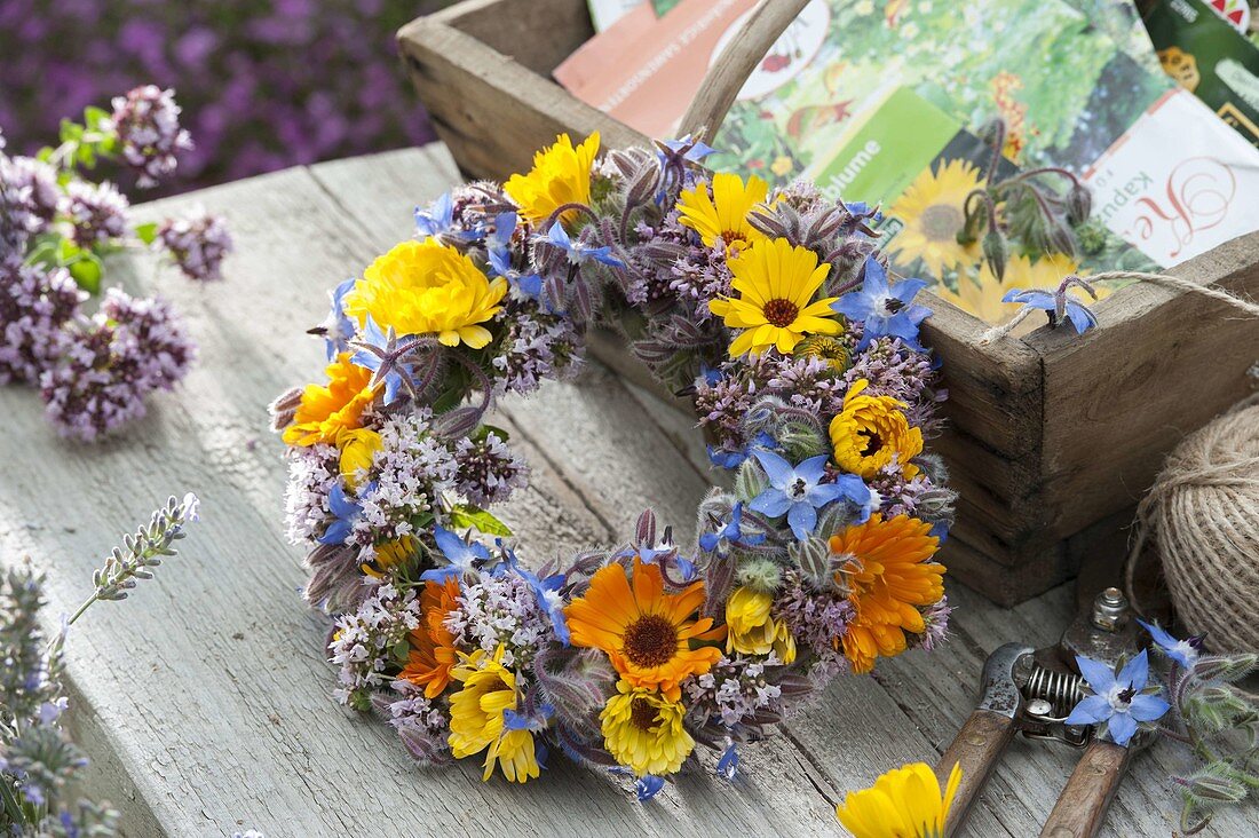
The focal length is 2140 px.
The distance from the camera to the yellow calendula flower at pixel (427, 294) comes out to 83.4 centimeters.
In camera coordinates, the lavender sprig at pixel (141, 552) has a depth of 77.3 centimeters.
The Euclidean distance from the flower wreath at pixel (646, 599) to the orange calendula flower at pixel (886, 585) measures 9.0 centimeters.
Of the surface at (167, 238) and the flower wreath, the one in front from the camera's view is the flower wreath.
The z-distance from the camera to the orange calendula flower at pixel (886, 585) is 79.2 centimeters.
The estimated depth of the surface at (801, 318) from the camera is 80.9 centimeters.
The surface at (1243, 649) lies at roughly 82.2 centimeters from the camera.
